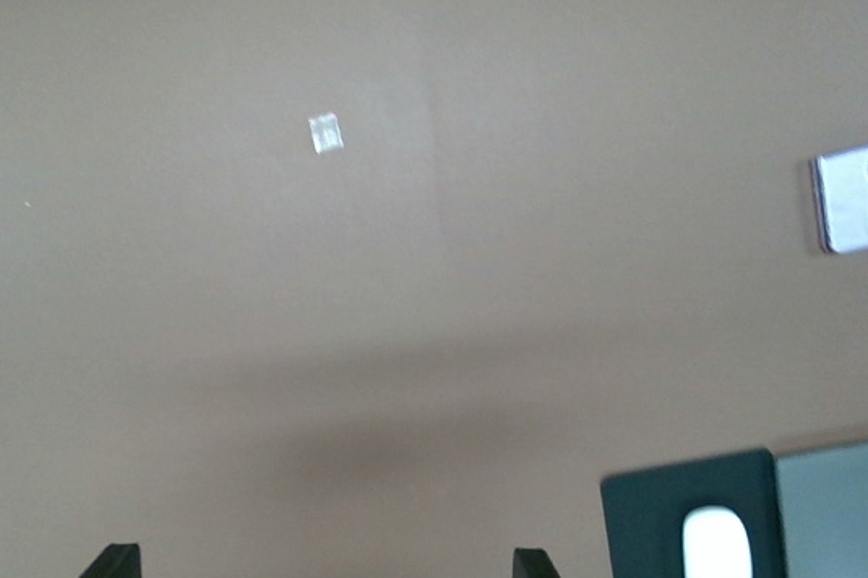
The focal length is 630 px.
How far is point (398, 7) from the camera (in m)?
0.529
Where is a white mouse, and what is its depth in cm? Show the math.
Pixel: (716, 562)
Opposite edges: (683, 566), (751, 562)
Size in the image = sqrt((751 - 683)^2 + (566 - 562)^2) = 68 px
True size: about 6.3 cm
Distance = focal length * true size / size in the image = 630 * 6.3 / 68 = 58.4 cm
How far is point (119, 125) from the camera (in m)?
0.555
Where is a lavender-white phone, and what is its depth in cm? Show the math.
Pixel: (850, 200)
Opposite edges: (845, 150), (854, 251)
Size in the image = sqrt((854 - 845)^2 + (251 - 150)^2) = 101 px
True size: about 8.9 cm
Distance = focal length * true size / size in the image = 630 * 8.9 / 101 = 55.5 cm
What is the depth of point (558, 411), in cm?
58.6
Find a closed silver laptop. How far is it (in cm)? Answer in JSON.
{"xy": [834, 544], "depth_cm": 58.2}
